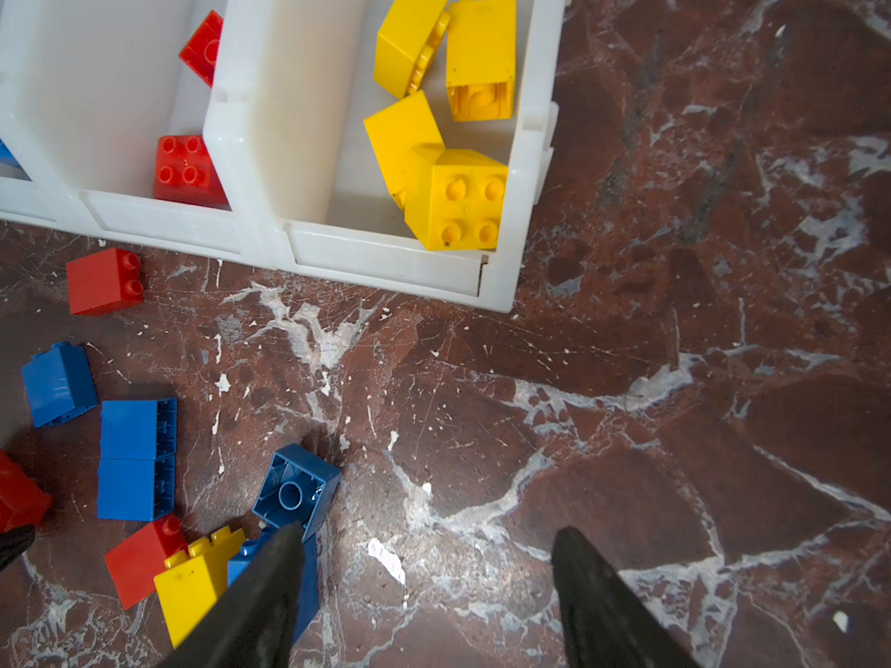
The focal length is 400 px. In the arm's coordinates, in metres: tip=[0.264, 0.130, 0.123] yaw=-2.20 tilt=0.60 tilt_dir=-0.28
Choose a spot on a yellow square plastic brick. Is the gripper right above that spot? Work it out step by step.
Yellow square plastic brick: pixel (482, 26)
Going straight down, the gripper lands at: (470, 442)
Error right in the image ≈ 0.012 m
Error up in the image ≈ 0.183 m
Image right, in the arm's axes = (cos(yaw), sin(yaw)) = (cos(-2.20), sin(-2.20)) = (-0.589, -0.808)
Image up, in the arm's axes = (-sin(yaw), cos(yaw)) = (0.808, -0.589)
Move = error right × image right + error up × image up = 0.012 × (-0.589, -0.808) + 0.183 × (0.808, -0.589) = (0.141, -0.117) m
Goal = tip + move = (0.264, 0.130) + (0.141, -0.117) = (0.405, 0.013) m
Distance to move = √(0.141² + (-0.117)²) = 0.183 m
Lined up (within 0.02 m)? 0.183 ≥ 0.02, so no
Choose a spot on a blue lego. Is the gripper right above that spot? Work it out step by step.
Blue lego: pixel (58, 372)
Going straight down, the gripper lands at: (470, 442)
Error right in the image ≈ -0.251 m
Error up in the image ≈ 0.035 m
Image right, in the arm's axes = (cos(yaw), sin(yaw)) = (cos(-2.20), sin(-2.20)) = (-0.589, -0.808)
Image up, in the arm's axes = (-sin(yaw), cos(yaw)) = (0.808, -0.589)
Move = error right × image right + error up × image up = -0.251 × (-0.589, -0.808) + 0.035 × (0.808, -0.589) = (0.176, 0.182) m
Goal = tip + move = (0.264, 0.130) + (0.176, 0.182) = (0.440, 0.312) m
Distance to move = √(0.176² + 0.182²) = 0.253 m
Lined up (within 0.02 m)? 0.253 ≥ 0.02, so no
